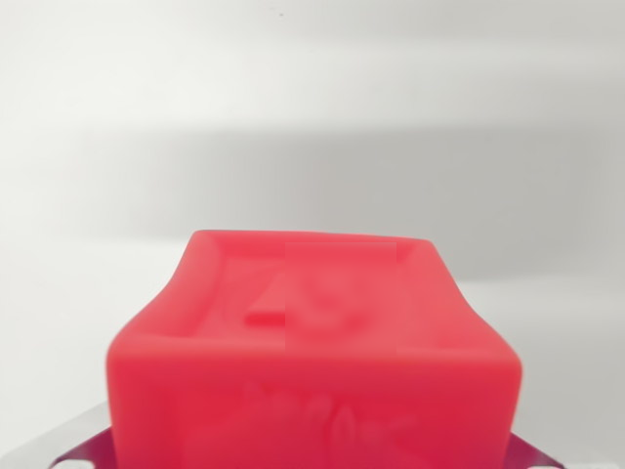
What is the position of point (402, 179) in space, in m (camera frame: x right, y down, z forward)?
(0.032, -0.022, 0.192)

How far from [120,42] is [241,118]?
50 mm

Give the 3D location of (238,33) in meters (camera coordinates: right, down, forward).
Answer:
(-0.029, -0.073, 0.178)

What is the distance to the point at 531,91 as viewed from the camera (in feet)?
0.598

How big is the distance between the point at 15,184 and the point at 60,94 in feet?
0.134

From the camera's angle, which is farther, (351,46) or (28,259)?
(28,259)

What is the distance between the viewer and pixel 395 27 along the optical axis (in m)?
0.177

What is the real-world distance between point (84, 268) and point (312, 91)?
0.117 meters

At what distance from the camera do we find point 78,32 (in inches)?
7.05

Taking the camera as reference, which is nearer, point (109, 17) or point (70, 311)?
point (109, 17)

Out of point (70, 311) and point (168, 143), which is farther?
point (70, 311)

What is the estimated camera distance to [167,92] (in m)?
0.184

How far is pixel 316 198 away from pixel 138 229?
73 millimetres

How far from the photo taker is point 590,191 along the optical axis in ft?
0.631

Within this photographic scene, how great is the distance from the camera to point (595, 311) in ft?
0.678

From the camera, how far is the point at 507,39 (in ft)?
0.582

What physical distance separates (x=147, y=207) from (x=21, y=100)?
59 mm

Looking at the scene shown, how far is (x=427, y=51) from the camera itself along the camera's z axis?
0.179 m

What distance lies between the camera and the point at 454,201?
19.4cm

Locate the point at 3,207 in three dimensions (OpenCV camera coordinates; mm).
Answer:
(-126, -11, 198)

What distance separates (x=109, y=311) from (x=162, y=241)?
39 mm
